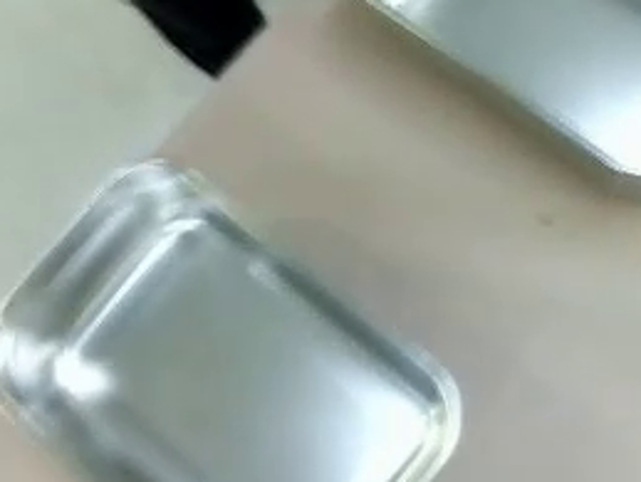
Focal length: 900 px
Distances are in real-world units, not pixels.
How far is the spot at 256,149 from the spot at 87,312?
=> Around 11.2 centimeters
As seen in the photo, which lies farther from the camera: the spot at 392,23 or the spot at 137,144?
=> The spot at 137,144
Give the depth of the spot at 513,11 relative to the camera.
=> Around 42.7 centimeters
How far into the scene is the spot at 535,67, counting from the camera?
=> Around 41.6 centimeters
